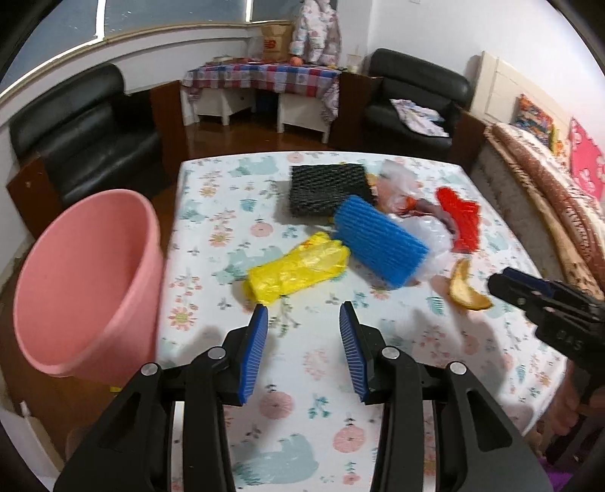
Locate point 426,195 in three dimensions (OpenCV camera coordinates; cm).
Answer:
(19.3, -8.5, 32.3)

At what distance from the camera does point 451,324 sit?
0.600 ft

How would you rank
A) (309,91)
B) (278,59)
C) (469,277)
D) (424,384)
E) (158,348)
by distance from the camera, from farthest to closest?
(278,59), (309,91), (469,277), (158,348), (424,384)

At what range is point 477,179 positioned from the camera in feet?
3.335

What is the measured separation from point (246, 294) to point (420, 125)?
135.5cm

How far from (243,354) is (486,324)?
0.245 m

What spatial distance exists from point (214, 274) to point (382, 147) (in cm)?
136.9

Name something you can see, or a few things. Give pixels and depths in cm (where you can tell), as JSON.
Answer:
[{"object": "pink bin", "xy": [89, 284]}, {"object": "yellow plastic bag", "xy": [299, 267], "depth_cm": 18.6}, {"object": "bench", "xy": [212, 212], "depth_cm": 25.1}]

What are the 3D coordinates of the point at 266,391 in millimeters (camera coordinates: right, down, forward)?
(-26, 100, 140)

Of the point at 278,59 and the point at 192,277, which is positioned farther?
the point at 278,59

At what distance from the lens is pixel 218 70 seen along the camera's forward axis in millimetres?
1296

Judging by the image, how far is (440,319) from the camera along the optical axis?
18.7 centimetres

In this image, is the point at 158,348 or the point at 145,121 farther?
the point at 145,121

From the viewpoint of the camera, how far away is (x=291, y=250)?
0.723 feet

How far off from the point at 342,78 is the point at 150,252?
1.396 meters

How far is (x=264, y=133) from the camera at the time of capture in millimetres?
1582

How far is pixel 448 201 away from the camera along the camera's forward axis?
0.701 ft

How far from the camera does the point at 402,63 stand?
3.984 ft
